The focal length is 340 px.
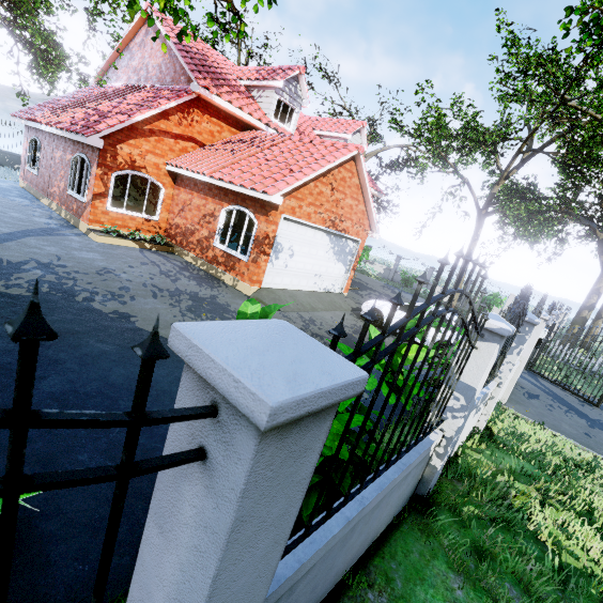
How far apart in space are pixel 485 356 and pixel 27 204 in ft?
59.1

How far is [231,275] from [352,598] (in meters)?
10.4

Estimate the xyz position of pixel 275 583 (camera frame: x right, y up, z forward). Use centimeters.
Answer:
(-13, -139, 165)

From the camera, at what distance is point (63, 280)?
7.92 meters

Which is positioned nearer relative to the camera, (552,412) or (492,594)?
(492,594)

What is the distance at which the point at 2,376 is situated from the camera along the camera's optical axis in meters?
4.31

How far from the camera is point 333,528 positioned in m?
2.06

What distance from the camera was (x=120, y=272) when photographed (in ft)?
32.1

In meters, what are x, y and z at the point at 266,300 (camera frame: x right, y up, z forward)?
(-1.12, 0.00, 11.23)

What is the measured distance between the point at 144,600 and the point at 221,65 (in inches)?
802

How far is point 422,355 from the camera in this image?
141 inches

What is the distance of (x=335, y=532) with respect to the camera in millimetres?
2031

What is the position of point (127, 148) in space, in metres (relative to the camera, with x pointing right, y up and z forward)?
(-6.29, 5.56, 12.78)

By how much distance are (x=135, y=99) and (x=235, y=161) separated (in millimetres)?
5337

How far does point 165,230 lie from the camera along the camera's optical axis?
1492 centimetres

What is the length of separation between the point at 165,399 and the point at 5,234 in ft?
28.7

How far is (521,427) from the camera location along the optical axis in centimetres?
712

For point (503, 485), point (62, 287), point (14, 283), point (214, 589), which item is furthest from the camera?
point (62, 287)

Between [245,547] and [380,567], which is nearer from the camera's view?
[245,547]

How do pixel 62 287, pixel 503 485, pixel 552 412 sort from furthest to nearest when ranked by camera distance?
1. pixel 552 412
2. pixel 62 287
3. pixel 503 485

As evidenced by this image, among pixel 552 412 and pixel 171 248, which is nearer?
pixel 552 412

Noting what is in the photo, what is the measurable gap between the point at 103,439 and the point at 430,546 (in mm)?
3641

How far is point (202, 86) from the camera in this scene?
13203 mm
